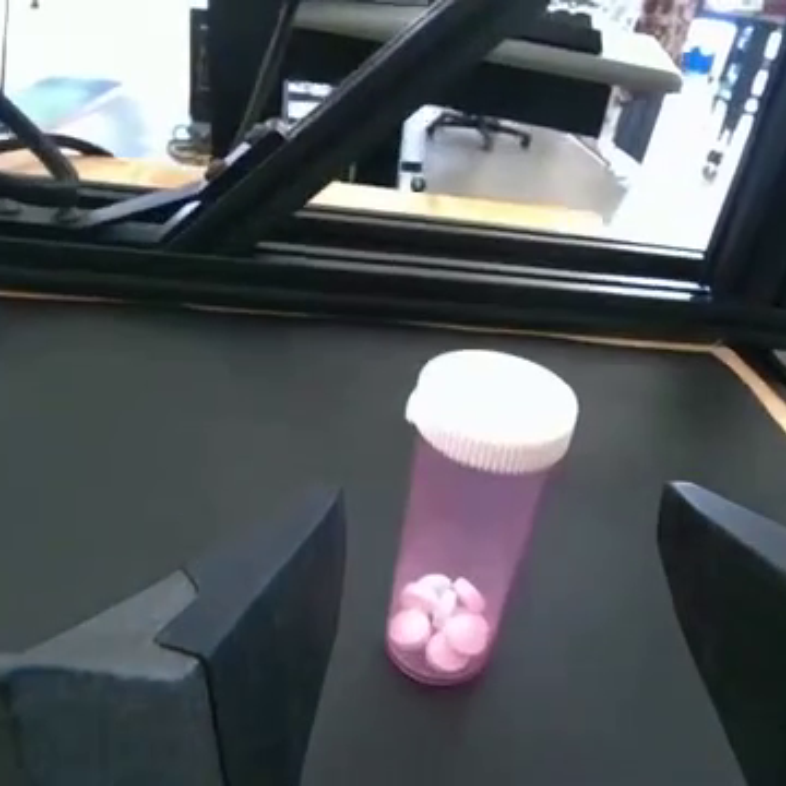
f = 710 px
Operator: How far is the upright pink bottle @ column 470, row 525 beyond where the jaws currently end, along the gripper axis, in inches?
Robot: That'd be 0.3 inches.
